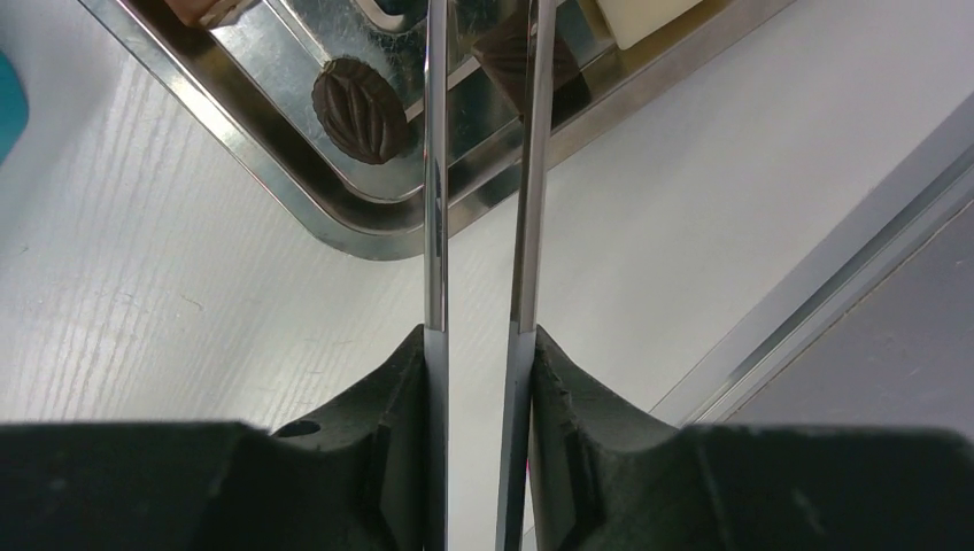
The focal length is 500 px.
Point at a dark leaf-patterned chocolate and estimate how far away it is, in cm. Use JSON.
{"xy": [358, 109], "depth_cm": 15.5}
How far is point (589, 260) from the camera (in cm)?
20.5
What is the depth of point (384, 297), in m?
0.210
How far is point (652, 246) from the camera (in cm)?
20.3
